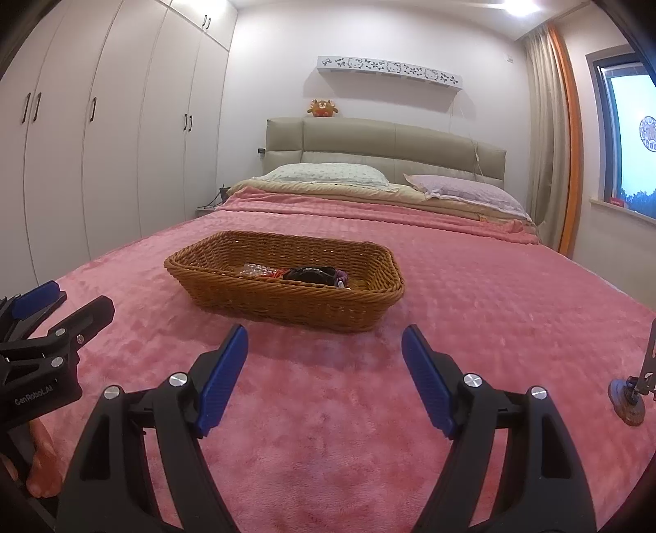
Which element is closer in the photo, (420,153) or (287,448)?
(287,448)

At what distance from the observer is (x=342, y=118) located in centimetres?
162.2

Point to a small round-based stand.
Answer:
[627,400]

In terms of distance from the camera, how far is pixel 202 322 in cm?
26.2

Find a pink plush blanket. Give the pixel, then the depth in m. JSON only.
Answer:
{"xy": [471, 287], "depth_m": 0.408}

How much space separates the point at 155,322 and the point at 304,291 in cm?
19.1

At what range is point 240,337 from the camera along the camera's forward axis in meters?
0.11

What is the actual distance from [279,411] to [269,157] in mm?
1850

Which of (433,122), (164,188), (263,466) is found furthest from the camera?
(433,122)

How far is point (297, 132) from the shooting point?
162.7cm

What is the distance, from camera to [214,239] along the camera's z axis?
14.90 inches

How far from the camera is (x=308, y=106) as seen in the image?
1.71 meters

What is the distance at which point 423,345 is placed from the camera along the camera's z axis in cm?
9.9

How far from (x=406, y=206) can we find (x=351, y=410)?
112.6 cm

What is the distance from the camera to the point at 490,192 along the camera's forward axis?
1178mm

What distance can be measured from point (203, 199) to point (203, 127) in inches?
23.19

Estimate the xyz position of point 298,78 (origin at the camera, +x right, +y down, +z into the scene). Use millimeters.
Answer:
(-233, -1528, 1626)

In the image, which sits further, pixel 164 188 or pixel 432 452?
pixel 164 188

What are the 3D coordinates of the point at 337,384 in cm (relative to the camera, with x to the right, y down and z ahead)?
(0.9, 10.0, 19.8)
